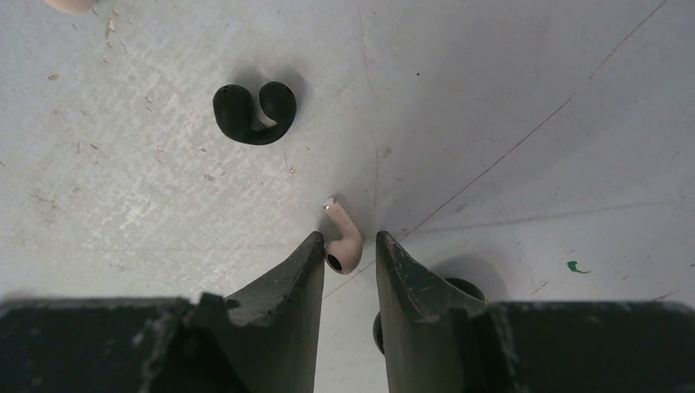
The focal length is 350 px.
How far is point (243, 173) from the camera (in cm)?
13.7
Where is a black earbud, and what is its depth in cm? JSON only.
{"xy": [233, 101], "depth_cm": 11.2}
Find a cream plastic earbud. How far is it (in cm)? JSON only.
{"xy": [343, 250], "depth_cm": 14.6}
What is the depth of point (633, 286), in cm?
16.3
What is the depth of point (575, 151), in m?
0.131
